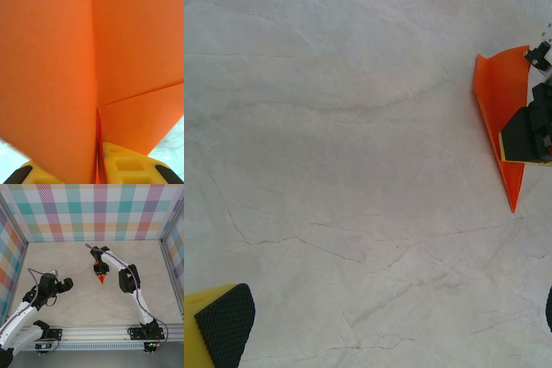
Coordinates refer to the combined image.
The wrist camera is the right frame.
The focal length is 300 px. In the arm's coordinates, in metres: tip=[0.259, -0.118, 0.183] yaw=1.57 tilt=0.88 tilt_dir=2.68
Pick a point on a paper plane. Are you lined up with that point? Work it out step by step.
Paper plane: pixel (501, 99)
Where the gripper would land if lowered straight down: (296, 287)
Gap right in the image ≈ 0.216 m
Gap up in the image ≈ 0.213 m
Image right, in the arm's axes = (cos(yaw), sin(yaw)) = (cos(1.57), sin(1.57)) = (0.001, 1.000)
Image up, in the arm's axes = (-sin(yaw), cos(yaw)) = (-1.000, 0.001)
Move = gap right × image right + gap up × image up = 0.216 × (0.001, 1.000) + 0.213 × (-1.000, 0.001) = (-0.213, 0.216) m
Target = tip + move = (0.259, -0.118) + (-0.213, 0.216) = (0.046, 0.098) m
Distance to move = √((-0.213)² + 0.216²) = 0.303 m
Lined up (within 0.02 m)? 0.303 ≥ 0.02, so no
